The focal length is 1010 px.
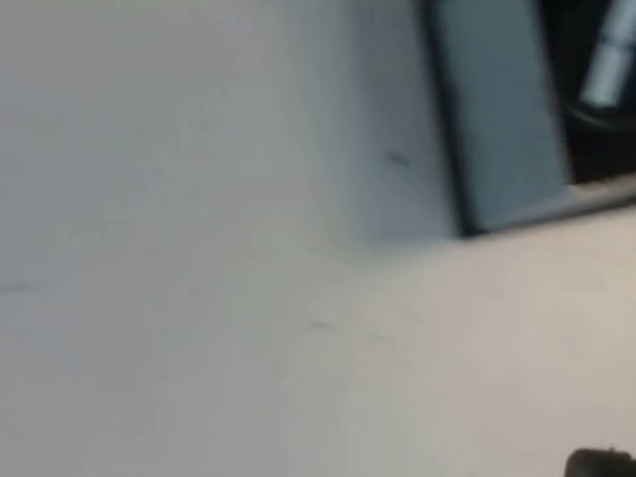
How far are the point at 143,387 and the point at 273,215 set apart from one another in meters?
0.05

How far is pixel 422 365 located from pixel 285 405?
0.124ft

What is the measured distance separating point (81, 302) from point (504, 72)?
111mm

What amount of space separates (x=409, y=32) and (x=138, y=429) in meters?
0.13

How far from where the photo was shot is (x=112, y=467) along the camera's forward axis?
0.724ft

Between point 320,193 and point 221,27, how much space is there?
4.8 centimetres

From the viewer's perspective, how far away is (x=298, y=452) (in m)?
0.24

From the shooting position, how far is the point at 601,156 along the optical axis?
23.1 cm

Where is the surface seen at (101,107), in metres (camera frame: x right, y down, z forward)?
(-0.051, -0.031, 0.241)

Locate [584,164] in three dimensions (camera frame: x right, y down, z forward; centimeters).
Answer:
(5.8, -1.6, 22.8)

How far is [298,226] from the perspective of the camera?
25.1cm

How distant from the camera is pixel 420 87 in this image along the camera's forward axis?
0.27m

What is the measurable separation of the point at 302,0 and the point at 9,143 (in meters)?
0.09

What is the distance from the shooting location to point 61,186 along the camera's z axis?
233 millimetres

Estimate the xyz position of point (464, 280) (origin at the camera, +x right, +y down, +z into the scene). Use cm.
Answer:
(3.8, 1.1, 26.3)

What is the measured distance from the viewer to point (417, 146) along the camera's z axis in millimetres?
268

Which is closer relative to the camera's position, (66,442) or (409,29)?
(66,442)

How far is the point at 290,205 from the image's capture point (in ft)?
0.83

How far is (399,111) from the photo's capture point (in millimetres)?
269

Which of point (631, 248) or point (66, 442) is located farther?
point (631, 248)
